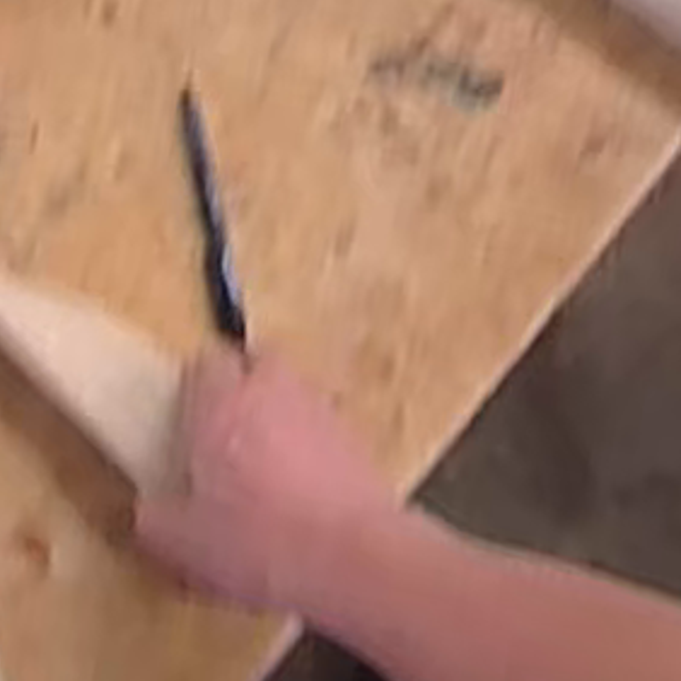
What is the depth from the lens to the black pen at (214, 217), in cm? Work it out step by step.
Edge pixels: (183, 87), (236, 348)
Actual size across the line of sight ≈ 12.8 cm
Size in the image = √((236 - 183)² + (348 - 87)²) = 266 px
Focal length ≈ 1610 px
Distance from the camera = focal length × actual size / size in the image = 1610 × 12.8 / 266 = 77.5 cm
